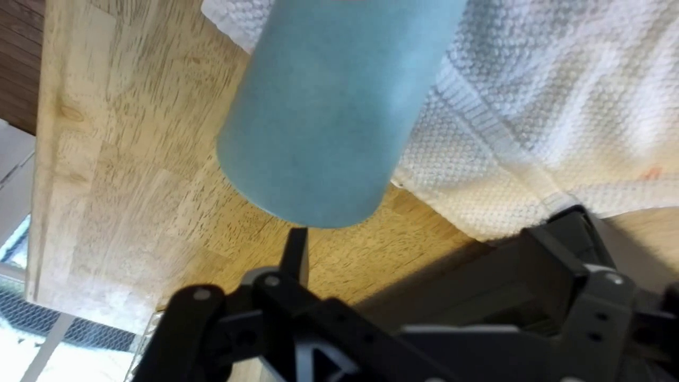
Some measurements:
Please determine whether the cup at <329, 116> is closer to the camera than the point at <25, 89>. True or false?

True.

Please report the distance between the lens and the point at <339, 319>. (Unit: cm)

9.1 centimetres.

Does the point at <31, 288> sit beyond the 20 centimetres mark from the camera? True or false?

True.

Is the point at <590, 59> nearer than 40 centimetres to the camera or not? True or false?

True.

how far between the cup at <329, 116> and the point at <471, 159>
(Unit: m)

0.134 metres.

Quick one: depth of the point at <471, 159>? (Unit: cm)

25.0 centimetres.

